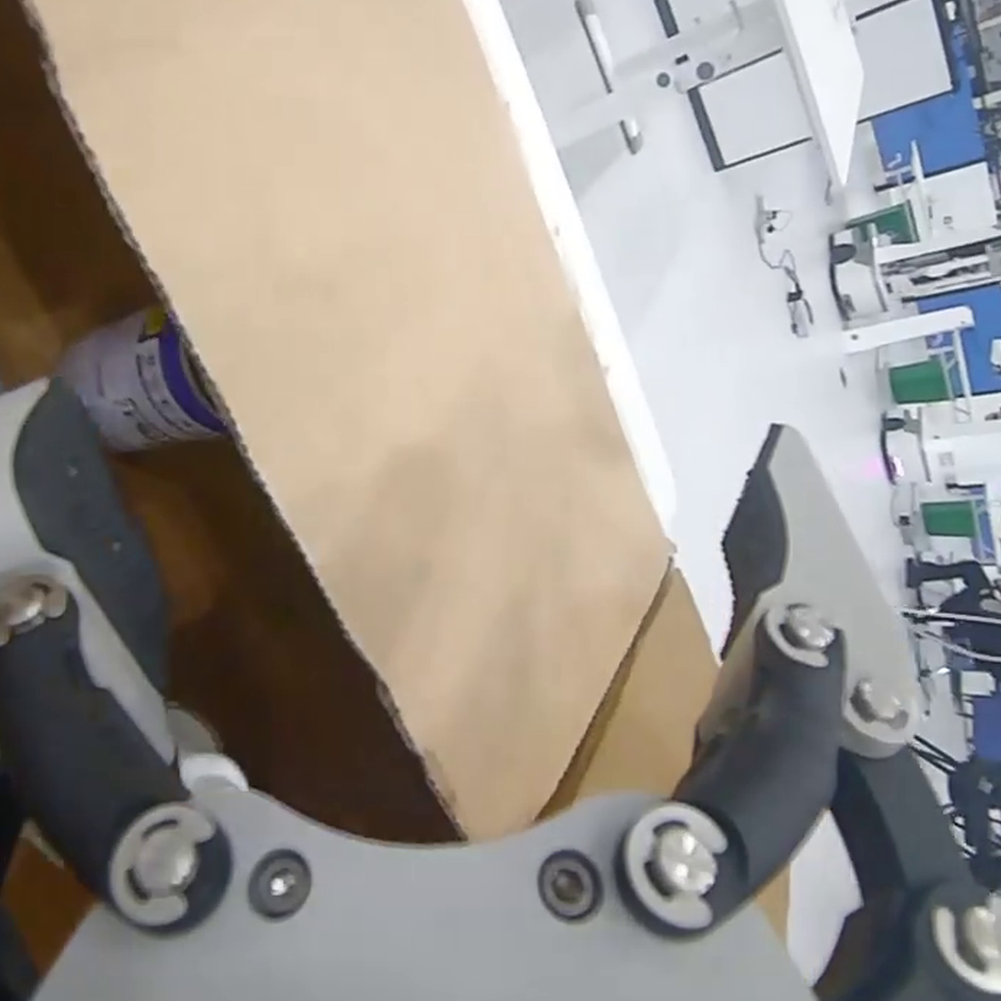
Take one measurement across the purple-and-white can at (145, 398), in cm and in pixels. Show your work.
Actual span: about 4.2 cm
Edges: (106, 326), (169, 443)
Apparent span = sqrt((169 - 106)^2 + (443 - 326)^2) = 133 px
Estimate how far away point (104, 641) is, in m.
0.082
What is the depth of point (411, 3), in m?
0.165
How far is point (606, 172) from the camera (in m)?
2.061
